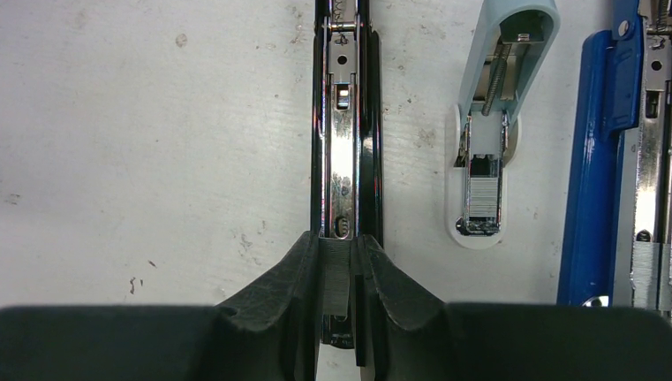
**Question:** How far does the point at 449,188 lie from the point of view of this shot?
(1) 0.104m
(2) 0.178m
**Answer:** (2) 0.178m

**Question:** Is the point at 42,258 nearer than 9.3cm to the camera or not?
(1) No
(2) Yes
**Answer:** (1) No

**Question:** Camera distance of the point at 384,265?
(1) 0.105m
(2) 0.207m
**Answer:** (1) 0.105m

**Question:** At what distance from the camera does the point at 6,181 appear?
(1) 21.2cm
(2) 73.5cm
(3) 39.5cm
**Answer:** (1) 21.2cm

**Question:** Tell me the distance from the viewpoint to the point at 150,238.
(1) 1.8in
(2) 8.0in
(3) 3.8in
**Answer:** (2) 8.0in

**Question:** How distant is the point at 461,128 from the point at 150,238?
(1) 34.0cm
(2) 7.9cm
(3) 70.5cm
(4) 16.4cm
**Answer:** (4) 16.4cm

